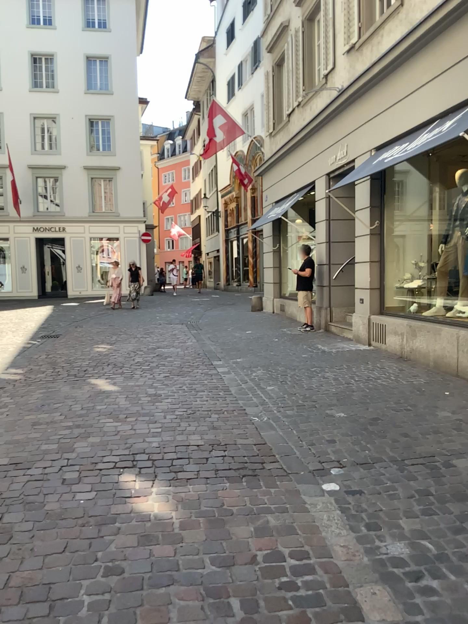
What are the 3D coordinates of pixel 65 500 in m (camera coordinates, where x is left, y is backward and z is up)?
(0.94, -2.88, -1.05)

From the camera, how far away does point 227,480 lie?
3160 mm

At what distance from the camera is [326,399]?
4.96m

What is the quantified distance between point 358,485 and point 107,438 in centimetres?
186

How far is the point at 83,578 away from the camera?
7.11ft

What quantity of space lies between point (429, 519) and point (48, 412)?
3.20 m

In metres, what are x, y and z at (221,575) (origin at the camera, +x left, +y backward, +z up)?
(0.06, -2.18, -1.11)

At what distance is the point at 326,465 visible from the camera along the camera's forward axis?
11.2ft

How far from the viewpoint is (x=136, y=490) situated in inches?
118

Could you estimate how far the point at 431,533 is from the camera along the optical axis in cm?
253

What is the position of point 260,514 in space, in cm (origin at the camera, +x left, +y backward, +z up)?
(-14, -272, -107)

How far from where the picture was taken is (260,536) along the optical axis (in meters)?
2.50

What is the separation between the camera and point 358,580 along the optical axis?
217 centimetres

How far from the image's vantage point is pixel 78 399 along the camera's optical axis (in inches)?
193

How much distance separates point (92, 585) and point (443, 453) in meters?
2.45

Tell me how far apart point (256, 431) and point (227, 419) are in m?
0.40
